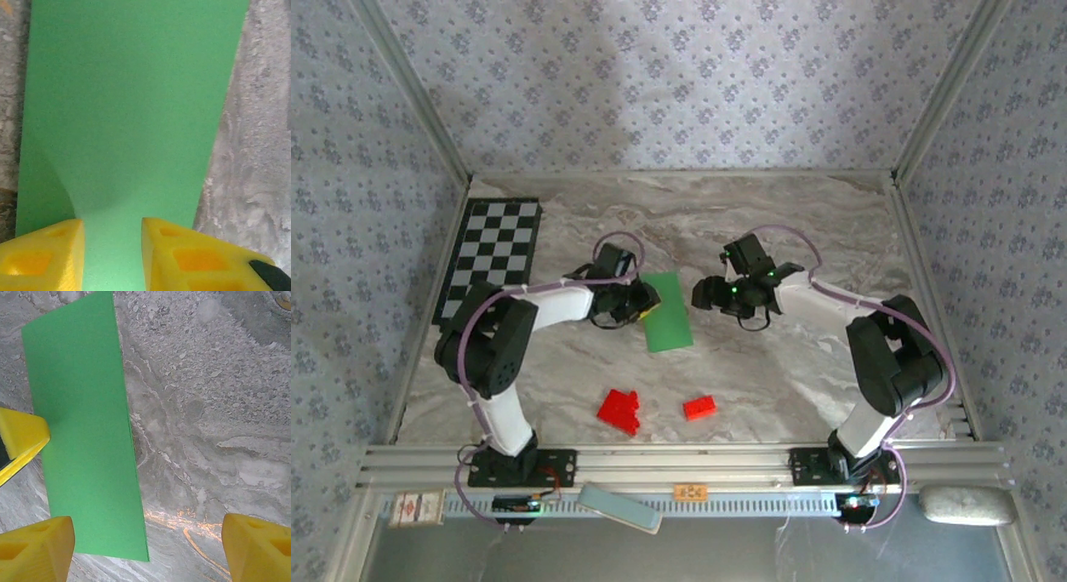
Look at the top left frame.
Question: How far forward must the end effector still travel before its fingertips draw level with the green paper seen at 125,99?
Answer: 2.1 cm along the approach axis.

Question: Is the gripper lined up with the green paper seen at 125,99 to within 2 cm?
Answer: No.

